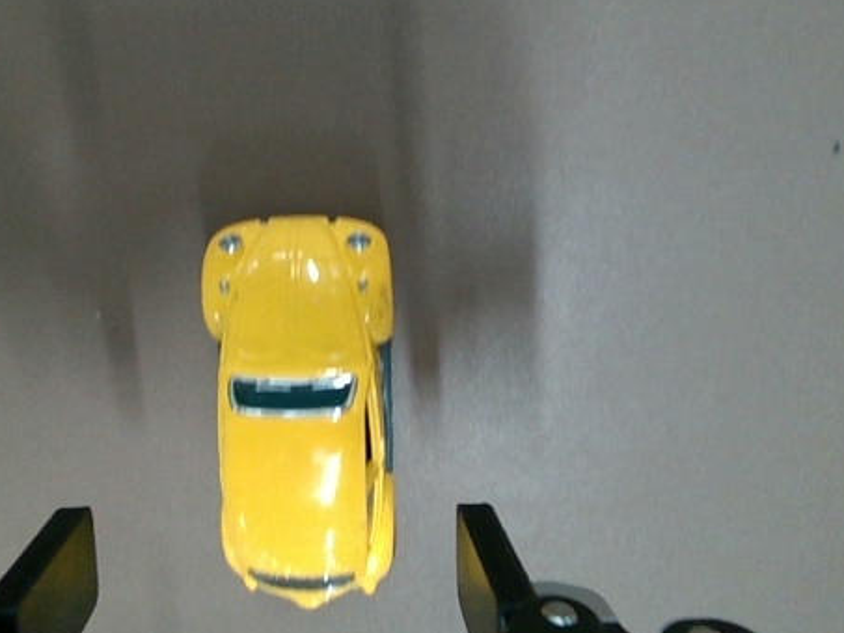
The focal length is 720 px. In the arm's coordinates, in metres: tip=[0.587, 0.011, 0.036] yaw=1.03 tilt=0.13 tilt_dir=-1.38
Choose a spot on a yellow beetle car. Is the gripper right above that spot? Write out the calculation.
Yellow beetle car: pixel (297, 300)
Where the gripper would land: (277, 522)
Offset right in the picture ~ 0.005 m
Offset up in the picture ~ 0.051 m
Picture right, in the arm's axes = (cos(yaw), sin(yaw)) = (cos(1.03), sin(1.03)) = (0.515, 0.857)
Picture up, in the arm's axes = (-sin(yaw), cos(yaw)) = (-0.857, 0.515)
Move = offset right * picture right + offset up * picture up = 0.005 * (0.515, 0.857) + 0.051 * (-0.857, 0.515) = (-0.041, 0.031) m
Target = tip + move = (0.587, 0.011) + (-0.041, 0.031) = (0.546, 0.042) m
Distance to move = sqrt((-0.041)**2 + 0.031**2) = 0.051 m
Lined up (within 0.02 m)? 0.051 >= 0.02, so no
